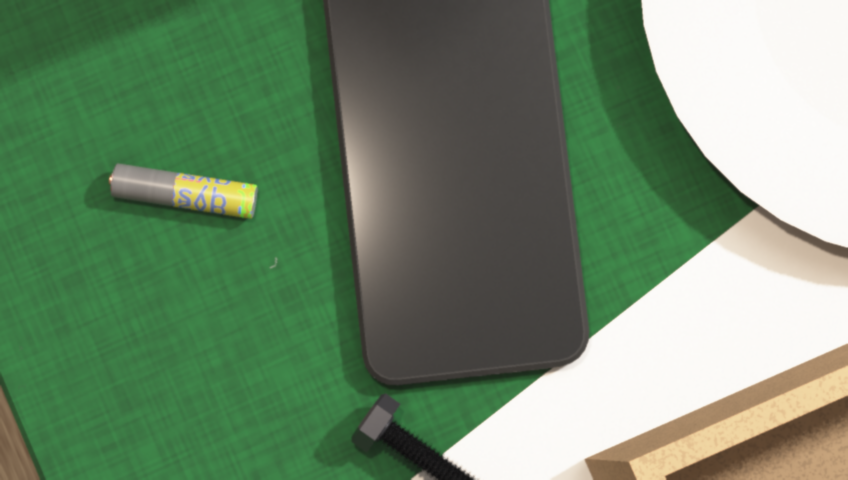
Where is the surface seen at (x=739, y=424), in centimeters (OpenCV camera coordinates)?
(7.8, 4.6, 49.0)

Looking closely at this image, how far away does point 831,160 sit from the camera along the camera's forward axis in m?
0.609

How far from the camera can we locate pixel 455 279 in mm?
605

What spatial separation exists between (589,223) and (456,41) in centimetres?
7.0

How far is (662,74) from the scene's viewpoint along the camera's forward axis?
60.4cm

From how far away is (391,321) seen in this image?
1.980 ft

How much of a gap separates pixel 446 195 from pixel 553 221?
3.4 centimetres

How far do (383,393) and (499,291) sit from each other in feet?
0.157

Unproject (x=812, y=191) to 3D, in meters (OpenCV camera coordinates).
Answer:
(0.119, -0.015, 0.604)

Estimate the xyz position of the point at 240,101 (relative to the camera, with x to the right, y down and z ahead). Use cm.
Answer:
(-5.7, -4.3, 61.9)

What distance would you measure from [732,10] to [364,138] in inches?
4.78

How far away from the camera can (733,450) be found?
606mm

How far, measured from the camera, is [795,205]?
601mm

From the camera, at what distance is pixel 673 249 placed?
2.020 feet

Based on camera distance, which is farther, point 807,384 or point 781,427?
point 781,427

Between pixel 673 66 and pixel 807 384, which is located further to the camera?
pixel 673 66

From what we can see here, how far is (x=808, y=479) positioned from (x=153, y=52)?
24.2cm

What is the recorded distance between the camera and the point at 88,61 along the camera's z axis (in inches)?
24.39

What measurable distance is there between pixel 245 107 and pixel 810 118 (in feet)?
0.578

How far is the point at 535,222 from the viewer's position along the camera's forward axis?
1.993ft
